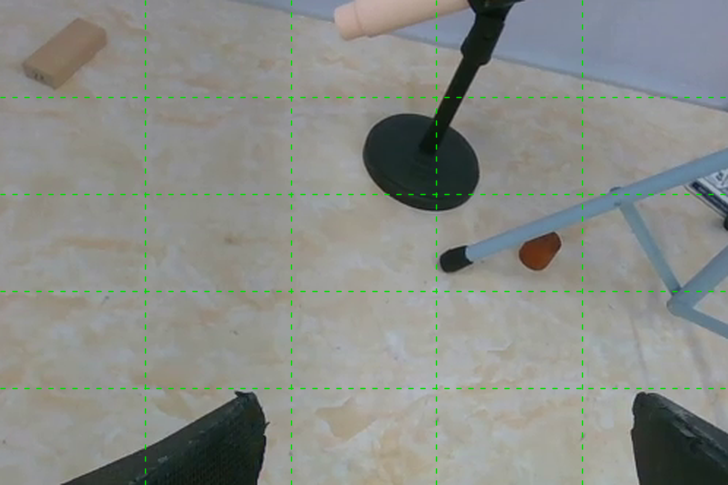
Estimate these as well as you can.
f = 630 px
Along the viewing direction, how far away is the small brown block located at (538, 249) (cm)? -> 56.8 cm
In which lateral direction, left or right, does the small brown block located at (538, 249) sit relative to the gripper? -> Right
